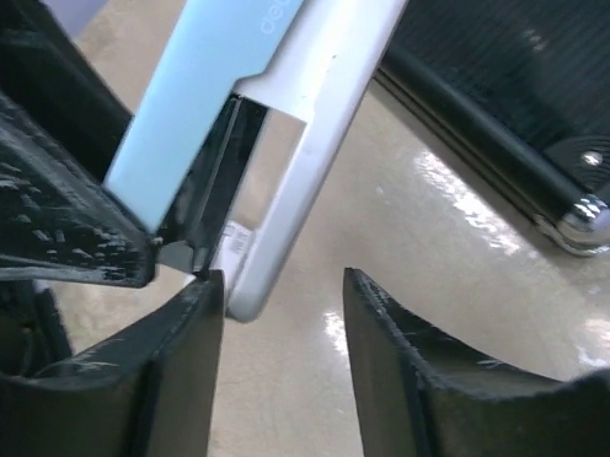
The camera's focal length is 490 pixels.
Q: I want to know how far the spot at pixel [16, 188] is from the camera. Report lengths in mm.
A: Close to 105 mm.
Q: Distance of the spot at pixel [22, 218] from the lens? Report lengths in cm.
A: I'd say 10.7 cm.
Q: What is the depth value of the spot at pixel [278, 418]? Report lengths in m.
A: 0.280 m from the camera.
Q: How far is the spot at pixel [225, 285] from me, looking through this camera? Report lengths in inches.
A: Approximately 4.9 in.
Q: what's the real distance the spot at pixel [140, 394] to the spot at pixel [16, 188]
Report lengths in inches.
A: Looks like 2.7 in.
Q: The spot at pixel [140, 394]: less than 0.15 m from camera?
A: yes
